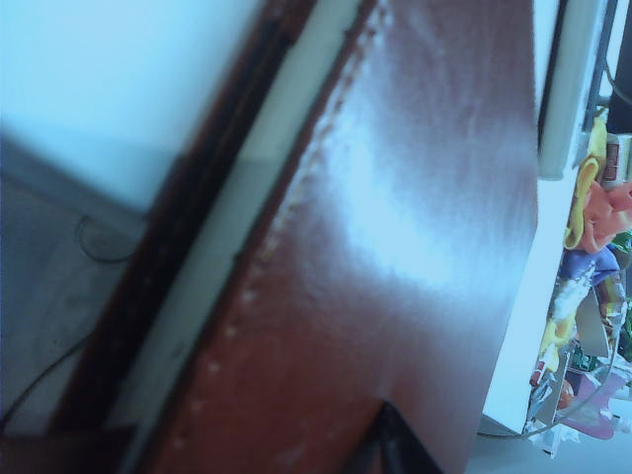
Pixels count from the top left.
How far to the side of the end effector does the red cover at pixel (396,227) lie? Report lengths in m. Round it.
Right by 0.02 metres
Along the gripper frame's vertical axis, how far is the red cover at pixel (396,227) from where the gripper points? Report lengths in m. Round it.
Up by 0.04 metres
